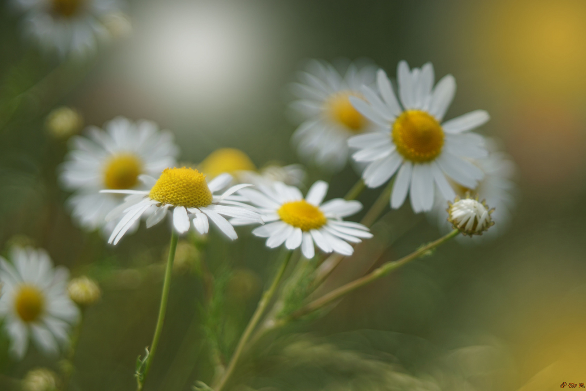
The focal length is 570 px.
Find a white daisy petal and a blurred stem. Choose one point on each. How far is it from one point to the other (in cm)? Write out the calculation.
White daisy petal: pixel (466, 122), depth ≈ 10.7 cm
Blurred stem: pixel (370, 277), depth ≈ 9.3 cm
Gap in the image plane ≈ 3.3 cm
Depth gap = 10.7 - 9.3 = 1.4 cm
Straight-line distance = √(gap in the image plane² + depth gap²) = √(3.3² + 1.4²) = 3.6 cm
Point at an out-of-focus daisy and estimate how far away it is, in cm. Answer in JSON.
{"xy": [185, 203], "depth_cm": 8.9}
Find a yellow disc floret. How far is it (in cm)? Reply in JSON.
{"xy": [182, 188], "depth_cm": 8.9}
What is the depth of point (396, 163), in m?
0.103
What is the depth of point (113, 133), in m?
0.131
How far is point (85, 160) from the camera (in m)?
0.130
